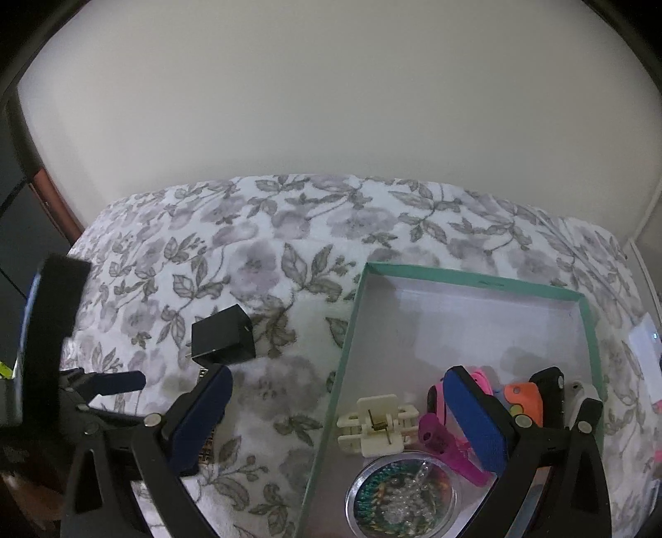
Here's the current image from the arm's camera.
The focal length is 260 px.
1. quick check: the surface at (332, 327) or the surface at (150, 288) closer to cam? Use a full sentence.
Of the surface at (332, 327) and the surface at (150, 288), the shallower in depth is the surface at (332, 327).
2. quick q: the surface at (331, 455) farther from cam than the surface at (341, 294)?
Nope.
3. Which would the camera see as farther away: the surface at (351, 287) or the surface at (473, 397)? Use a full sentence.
Between the surface at (351, 287) and the surface at (473, 397), the one lying at greater depth is the surface at (351, 287).
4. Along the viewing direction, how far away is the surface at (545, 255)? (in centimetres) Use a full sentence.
The camera sees the surface at (545, 255) at a depth of 22.7cm.
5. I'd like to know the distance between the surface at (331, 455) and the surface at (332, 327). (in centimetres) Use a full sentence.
The direct distance between the surface at (331, 455) and the surface at (332, 327) works out to 10.5cm.
